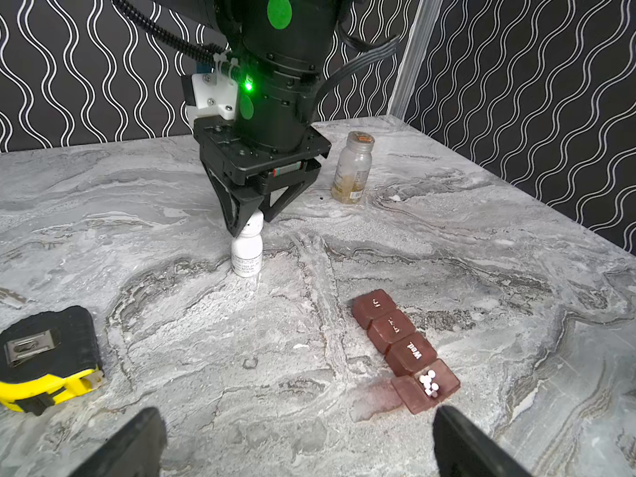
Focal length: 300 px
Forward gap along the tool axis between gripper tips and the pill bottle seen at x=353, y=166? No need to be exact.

40 centimeters.

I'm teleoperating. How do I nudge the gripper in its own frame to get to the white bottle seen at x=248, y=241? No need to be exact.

Left 5 centimeters, down 4 centimeters and forward 23 centimeters.

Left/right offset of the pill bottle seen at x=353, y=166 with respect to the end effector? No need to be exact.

Right 9 centimeters.

